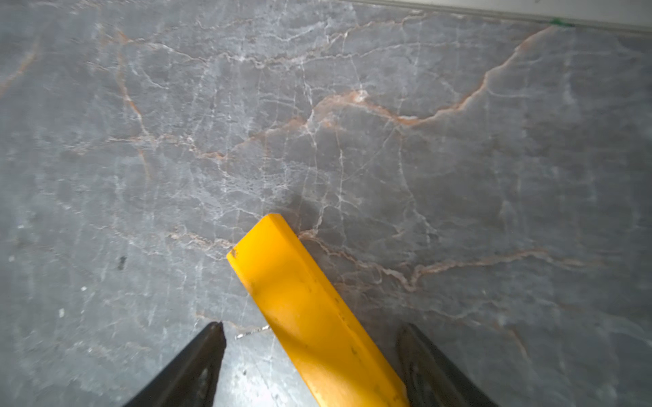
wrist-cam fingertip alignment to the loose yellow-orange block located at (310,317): left: 0.2 centimetres; up: 1.3 centimetres
